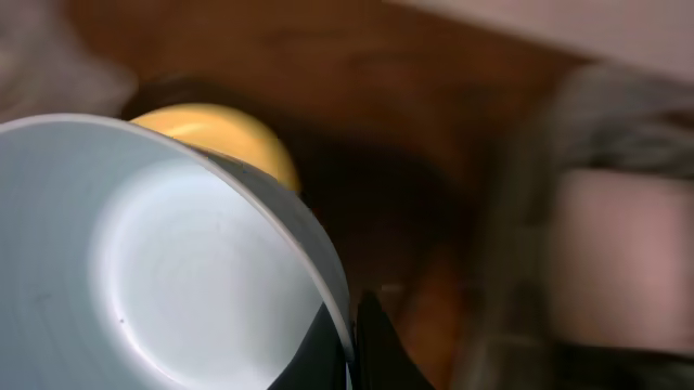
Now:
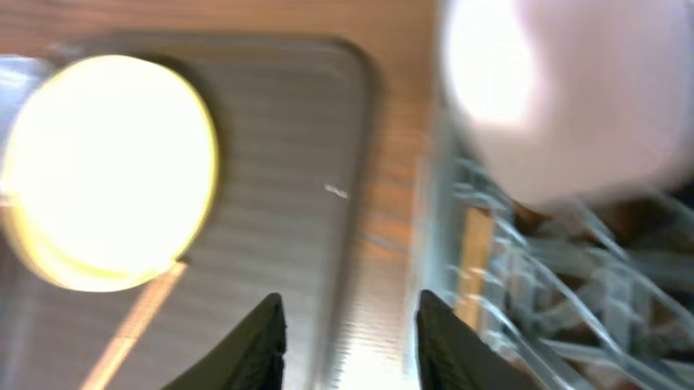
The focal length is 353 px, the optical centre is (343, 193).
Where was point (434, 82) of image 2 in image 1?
[469, 218]
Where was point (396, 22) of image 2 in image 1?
[447, 162]
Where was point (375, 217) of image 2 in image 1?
[405, 316]
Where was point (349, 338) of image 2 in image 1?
out of view
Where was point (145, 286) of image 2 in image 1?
hidden
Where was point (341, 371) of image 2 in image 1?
out of view
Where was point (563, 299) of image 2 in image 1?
out of view
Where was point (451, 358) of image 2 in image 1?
on the gripper
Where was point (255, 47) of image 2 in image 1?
[330, 140]
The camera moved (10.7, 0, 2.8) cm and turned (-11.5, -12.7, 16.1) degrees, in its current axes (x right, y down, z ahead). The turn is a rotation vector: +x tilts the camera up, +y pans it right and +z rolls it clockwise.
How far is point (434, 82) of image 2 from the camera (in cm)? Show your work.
Same point in image 1: (469, 218)
Lens distortion: small
Corrected for the turn = (469, 218) rotated by (11.5, 12.7, -16.1) degrees = (561, 93)
Shift in x = 561 - 434 = 127 px
Pixels from centre = 561 - 343 = 218 px
Depth = (focal length * move right - pixels from centre * move ahead) / shift = (353 * 10.7 - 218 * 2.8) / 127 = (3777.1 - 610.4) / 127 = 3166.7 / 127 = 24.9 cm
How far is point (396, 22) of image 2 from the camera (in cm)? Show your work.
Same point in image 1: (447, 162)
Lens distortion: small
Corrected for the turn = (447, 162) rotated by (11.5, 12.7, -16.1) degrees = (521, 38)
Shift in x = 521 - 396 = 125 px
Pixels from centre = 521 - 343 = 178 px
Depth = (focal length * move right - pixels from centre * move ahead) / shift = (353 * 10.7 - 178 * 2.8) / 125 = (3777.1 - 498.4) / 125 = 3278.7 / 125 = 26.2 cm
